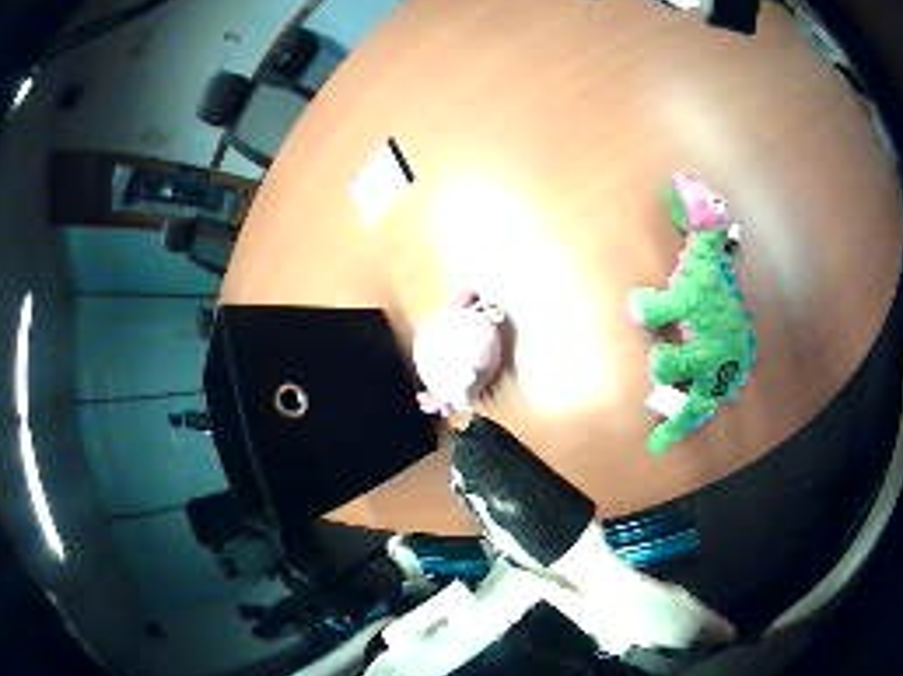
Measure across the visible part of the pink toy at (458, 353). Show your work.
Physical span ≈ 11.0 cm
Edge pixels: (414, 353), (502, 353)
Apparent span = 502 − 414 = 88 px
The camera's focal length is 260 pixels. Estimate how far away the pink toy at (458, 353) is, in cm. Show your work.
Depth = focal length × physical span ÷ apparent span = 260 × 11.0 ÷ 88 = 32.5 cm
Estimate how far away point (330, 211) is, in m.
0.607
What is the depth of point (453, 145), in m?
0.404
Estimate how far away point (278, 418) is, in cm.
24.9
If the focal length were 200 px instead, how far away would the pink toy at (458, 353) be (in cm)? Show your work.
Depth = focal length × physical span ÷ apparent span = 200 × 11.0 ÷ 88 = 25.0 cm
